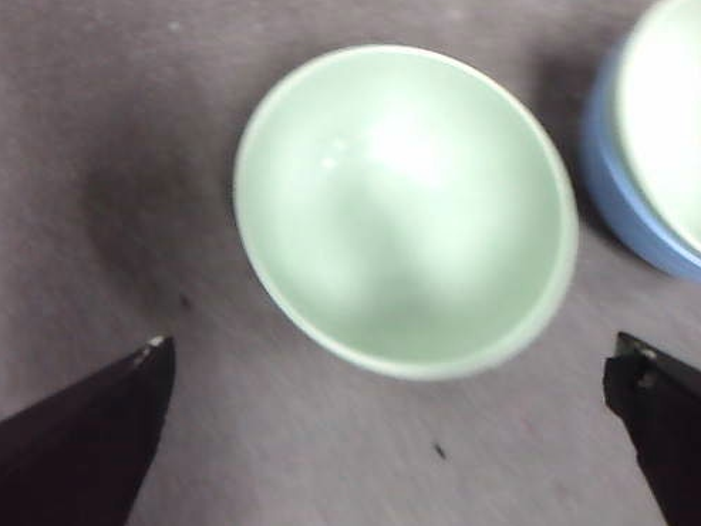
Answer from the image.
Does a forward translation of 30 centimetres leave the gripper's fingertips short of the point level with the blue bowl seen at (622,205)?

no

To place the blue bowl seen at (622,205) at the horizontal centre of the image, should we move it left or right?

left

